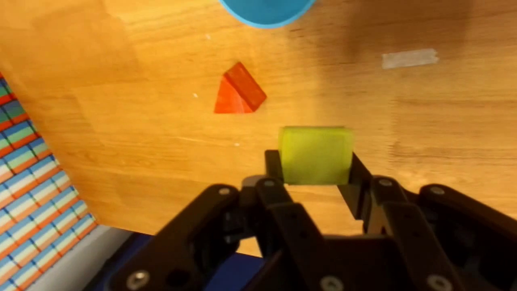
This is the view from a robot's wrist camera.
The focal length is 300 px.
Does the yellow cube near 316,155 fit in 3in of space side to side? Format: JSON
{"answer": true}
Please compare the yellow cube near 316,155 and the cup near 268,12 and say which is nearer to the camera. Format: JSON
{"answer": "yellow cube"}
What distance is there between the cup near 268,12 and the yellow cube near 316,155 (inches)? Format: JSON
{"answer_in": 5.3}
